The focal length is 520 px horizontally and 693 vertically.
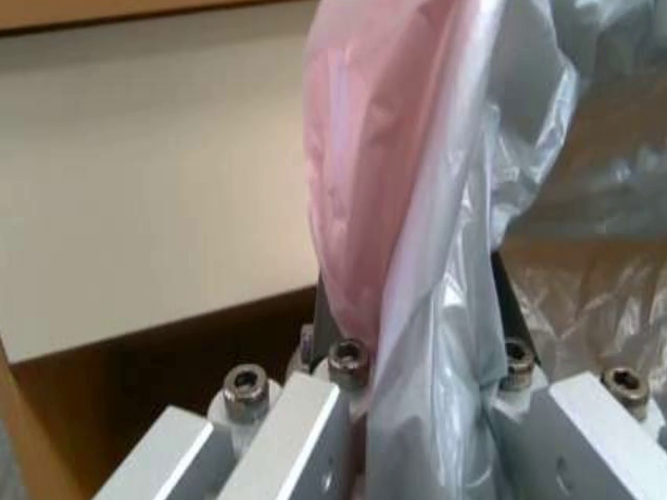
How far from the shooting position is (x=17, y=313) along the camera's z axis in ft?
1.016

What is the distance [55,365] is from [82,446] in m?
0.071

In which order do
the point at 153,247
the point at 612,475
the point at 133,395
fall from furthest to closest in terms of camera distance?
the point at 133,395
the point at 153,247
the point at 612,475

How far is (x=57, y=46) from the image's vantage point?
0.262 meters

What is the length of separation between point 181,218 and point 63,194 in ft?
0.211

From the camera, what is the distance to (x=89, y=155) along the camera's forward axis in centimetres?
28.8

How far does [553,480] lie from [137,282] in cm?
28.7

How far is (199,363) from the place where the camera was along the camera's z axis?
25.63 inches

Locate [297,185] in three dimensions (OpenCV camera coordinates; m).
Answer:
(-0.023, -0.031, 0.331)

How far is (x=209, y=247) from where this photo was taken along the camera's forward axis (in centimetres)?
33.0

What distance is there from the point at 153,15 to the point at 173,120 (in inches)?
1.75

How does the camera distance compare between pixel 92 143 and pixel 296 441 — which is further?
pixel 92 143

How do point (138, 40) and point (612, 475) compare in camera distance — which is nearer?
point (612, 475)

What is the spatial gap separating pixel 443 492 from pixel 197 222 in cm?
25.6

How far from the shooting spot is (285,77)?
0.302 m

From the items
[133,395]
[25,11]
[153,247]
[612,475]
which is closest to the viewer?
[612,475]

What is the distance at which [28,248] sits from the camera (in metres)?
0.298

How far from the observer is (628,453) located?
7.4cm

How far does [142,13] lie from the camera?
10.55 inches

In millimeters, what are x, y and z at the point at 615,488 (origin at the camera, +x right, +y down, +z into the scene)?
(40, 25, 72)

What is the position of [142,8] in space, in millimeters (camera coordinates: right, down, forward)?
(-96, -92, 260)

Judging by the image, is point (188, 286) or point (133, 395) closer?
point (188, 286)

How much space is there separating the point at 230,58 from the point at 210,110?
2.5cm
